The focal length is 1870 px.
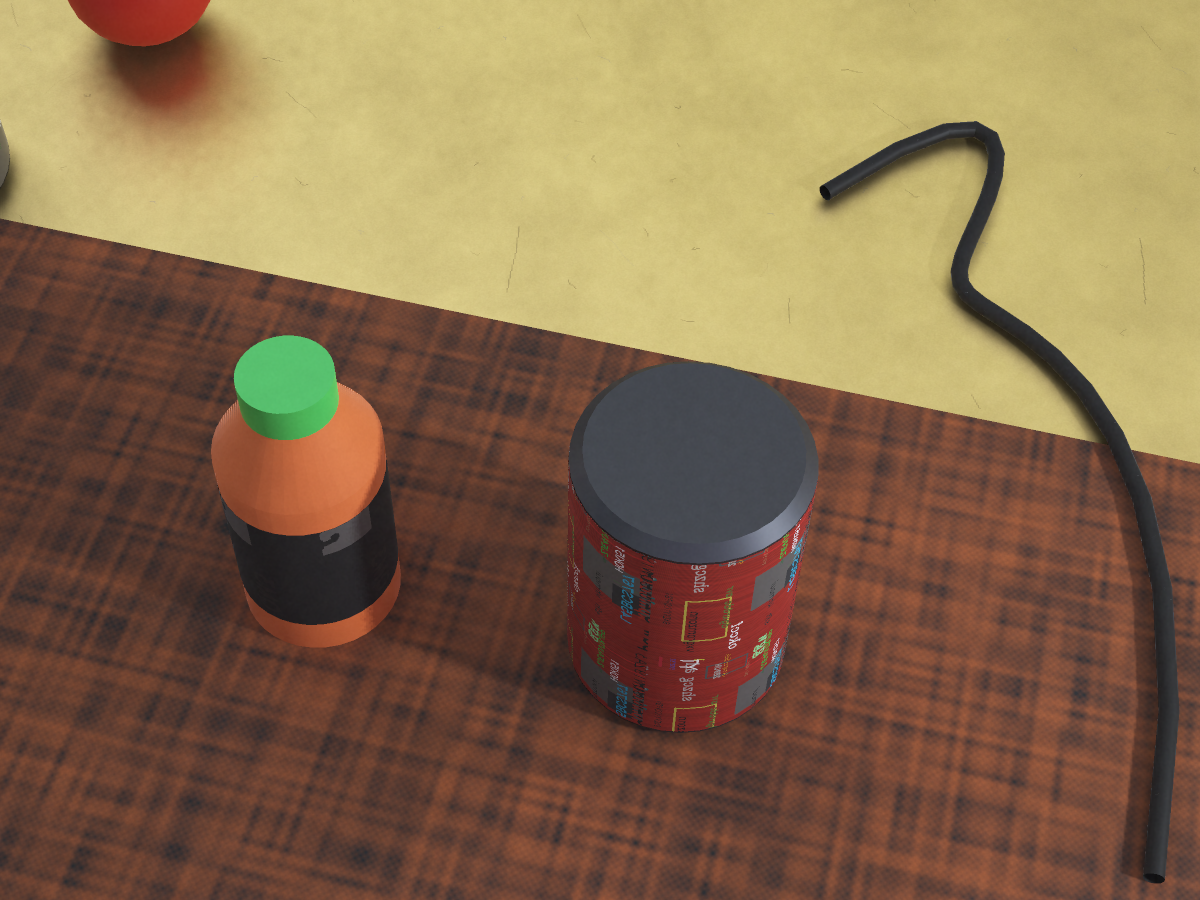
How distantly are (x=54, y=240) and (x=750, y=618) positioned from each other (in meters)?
0.344

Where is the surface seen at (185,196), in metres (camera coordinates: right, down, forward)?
(-0.168, -0.103, 0.761)

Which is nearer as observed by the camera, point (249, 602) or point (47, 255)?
point (249, 602)

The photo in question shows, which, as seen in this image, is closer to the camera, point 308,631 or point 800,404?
point 308,631

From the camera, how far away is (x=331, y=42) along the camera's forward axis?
81.7cm

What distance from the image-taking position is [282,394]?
0.555 metres

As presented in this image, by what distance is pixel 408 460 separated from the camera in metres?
0.683

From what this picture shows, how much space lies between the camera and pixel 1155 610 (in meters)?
0.645

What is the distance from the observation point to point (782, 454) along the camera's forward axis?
0.551 metres

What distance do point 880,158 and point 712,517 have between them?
28.4 cm

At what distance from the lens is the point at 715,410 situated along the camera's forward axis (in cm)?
56.0

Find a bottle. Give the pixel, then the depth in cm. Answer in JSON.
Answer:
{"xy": [306, 496], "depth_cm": 57.0}

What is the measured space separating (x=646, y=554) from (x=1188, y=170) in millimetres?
368

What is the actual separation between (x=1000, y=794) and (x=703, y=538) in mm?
152

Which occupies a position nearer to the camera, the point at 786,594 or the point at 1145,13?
the point at 786,594

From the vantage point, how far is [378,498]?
0.594 metres

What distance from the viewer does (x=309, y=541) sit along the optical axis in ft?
1.917

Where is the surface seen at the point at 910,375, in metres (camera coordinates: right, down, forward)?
(0.118, -0.028, 0.712)
